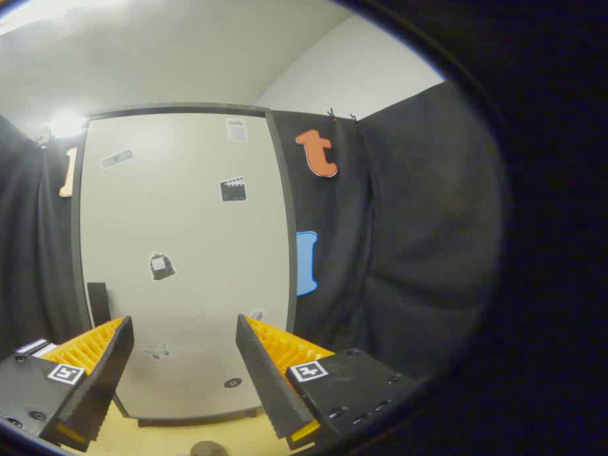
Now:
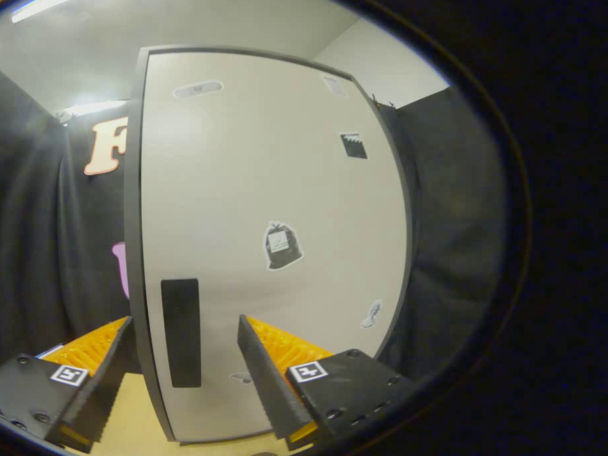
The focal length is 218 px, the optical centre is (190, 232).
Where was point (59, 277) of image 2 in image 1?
[40, 284]
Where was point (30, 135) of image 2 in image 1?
[12, 159]
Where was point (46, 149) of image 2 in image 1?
[27, 170]
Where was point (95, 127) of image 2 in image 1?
[69, 151]
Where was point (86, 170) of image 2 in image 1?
[61, 192]
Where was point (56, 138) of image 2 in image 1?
[36, 160]
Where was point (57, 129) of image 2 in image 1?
[36, 152]
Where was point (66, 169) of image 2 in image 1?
[44, 189]
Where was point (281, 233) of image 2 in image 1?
[160, 258]
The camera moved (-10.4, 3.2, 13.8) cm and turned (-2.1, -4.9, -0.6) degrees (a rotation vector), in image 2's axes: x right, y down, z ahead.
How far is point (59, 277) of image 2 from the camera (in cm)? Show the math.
Same point in image 1: (40, 284)
Lens distortion: too large to triangulate
Depth by eye ~ 78.3 cm
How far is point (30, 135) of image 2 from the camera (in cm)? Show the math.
Same point in image 1: (12, 159)
Lens distortion: too large to triangulate
Depth by eye ~ 68.3 cm
